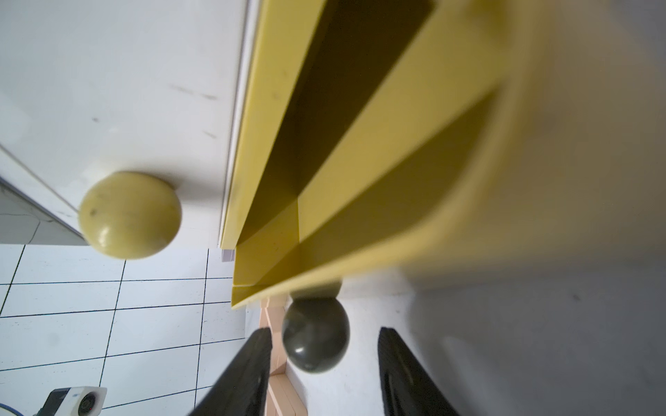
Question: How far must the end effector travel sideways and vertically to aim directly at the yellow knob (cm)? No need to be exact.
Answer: left: 6 centimetres; up: 6 centimetres

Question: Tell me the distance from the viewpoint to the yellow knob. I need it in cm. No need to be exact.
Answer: around 7 centimetres

